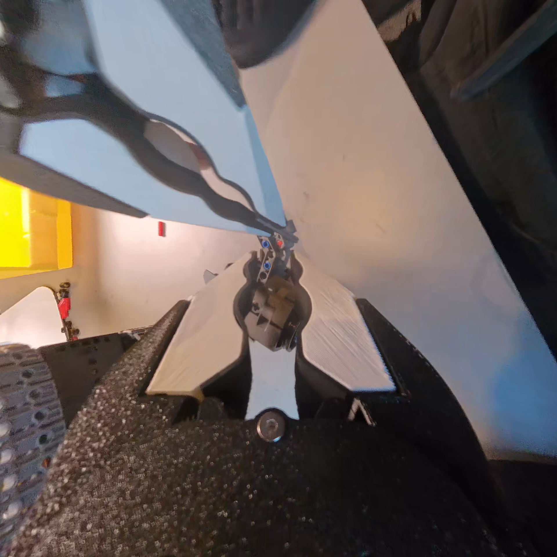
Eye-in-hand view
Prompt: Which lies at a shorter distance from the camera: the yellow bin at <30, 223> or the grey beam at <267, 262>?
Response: The grey beam

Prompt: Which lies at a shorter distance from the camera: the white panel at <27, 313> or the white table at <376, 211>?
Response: The white table

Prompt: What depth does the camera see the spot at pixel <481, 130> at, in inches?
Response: Around 5.8 in

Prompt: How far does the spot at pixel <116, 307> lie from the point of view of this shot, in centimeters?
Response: Around 28.1 cm

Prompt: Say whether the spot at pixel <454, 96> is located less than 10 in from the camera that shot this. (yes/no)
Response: Yes

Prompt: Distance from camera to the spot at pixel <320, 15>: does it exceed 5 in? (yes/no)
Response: Yes

